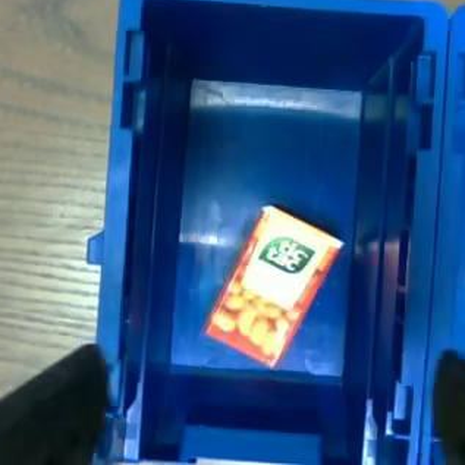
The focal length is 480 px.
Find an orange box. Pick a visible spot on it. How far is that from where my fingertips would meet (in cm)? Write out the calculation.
Where the fingertips would meet: at (260, 378), depth ≈ 9.6 cm
Orange box: at (291, 251), depth ≈ 19.2 cm
Forward = object depth − fingertip depth = 19.2 − 9.6 = 9.6 cm
Right of the fingertips ≈ 1.3 cm
Down from the fingertips ≈ -1.6 cm
Straight-line distance = √(forward² + right² + down²) = √(9.6² + 1.3² + (-1.6)²) = 9.8 cm
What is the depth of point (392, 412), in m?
0.142
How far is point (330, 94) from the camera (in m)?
0.220
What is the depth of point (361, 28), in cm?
15.1
